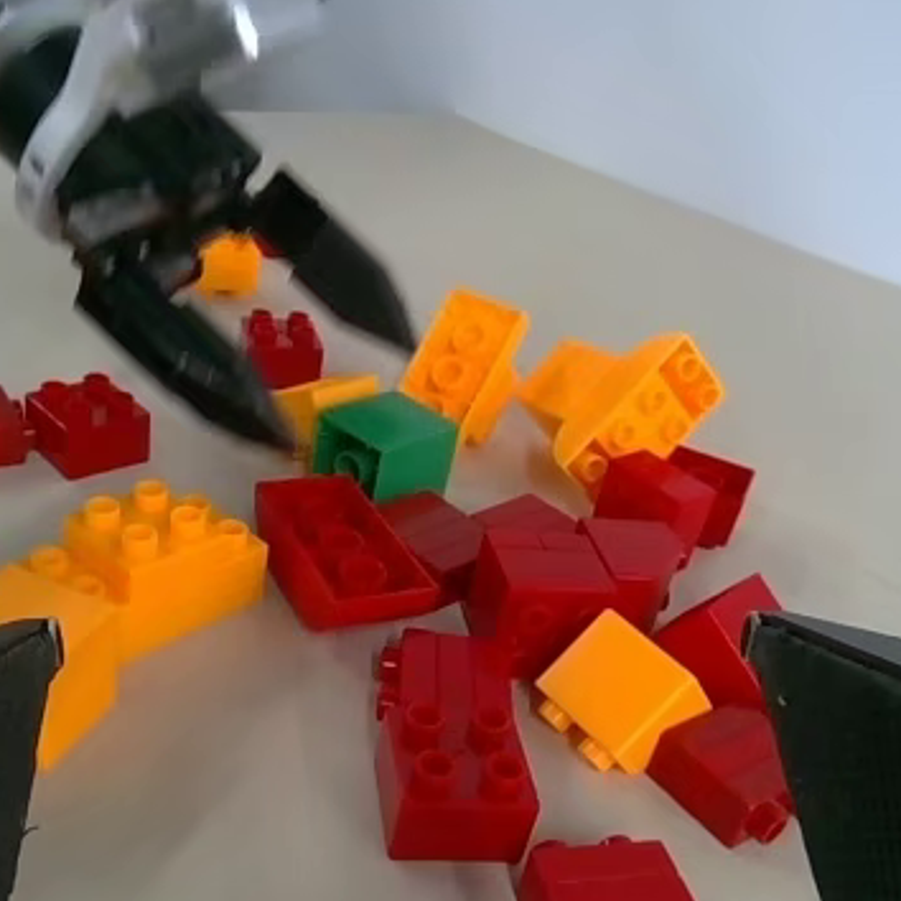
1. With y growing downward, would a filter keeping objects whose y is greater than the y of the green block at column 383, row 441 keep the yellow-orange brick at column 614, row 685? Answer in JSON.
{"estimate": "yes"}
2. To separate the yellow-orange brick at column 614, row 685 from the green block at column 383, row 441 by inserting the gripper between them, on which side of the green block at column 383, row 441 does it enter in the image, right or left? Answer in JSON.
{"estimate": "right"}
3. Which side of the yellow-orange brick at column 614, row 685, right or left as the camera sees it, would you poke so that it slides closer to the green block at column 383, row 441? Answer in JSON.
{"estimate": "right"}
